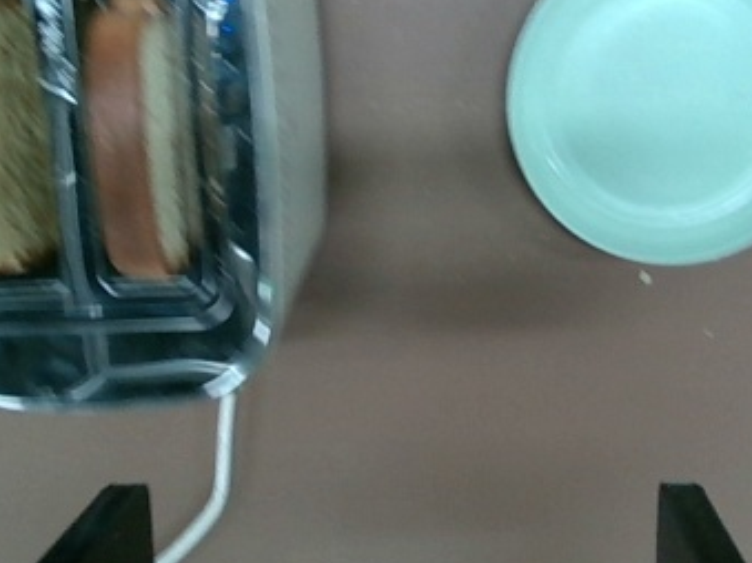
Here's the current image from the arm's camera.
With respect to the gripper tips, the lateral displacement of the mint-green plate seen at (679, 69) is 14.0 cm right.
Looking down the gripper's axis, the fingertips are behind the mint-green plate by 35.9 cm.
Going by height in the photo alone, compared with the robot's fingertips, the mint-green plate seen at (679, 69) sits higher.
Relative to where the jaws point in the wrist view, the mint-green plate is 9.6 cm up.
